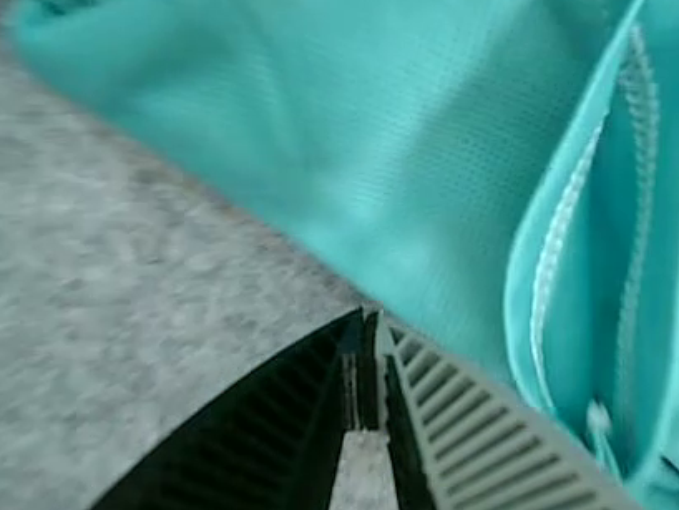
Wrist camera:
Measured from the camera, pixel <83, 308> is 16.8cm away.
Between pixel <324, 319> and pixel <47, 459>, the object deeper in the scene is pixel <47, 459>.
A straight line from pixel <236, 324> to pixel <324, 319> would be 1.9cm long.
The direct distance between pixel <190, 196> and pixel <83, 308> works out to 3.7cm.
Pixel <236, 324> lies at roughly 16.8cm from the camera.
A string stretched from pixel <47, 459> to pixel <37, 211> would measure 6.7cm.
Between pixel <190, 196> and pixel <43, 459>, the nearer to the camera turns out to be pixel <190, 196>.
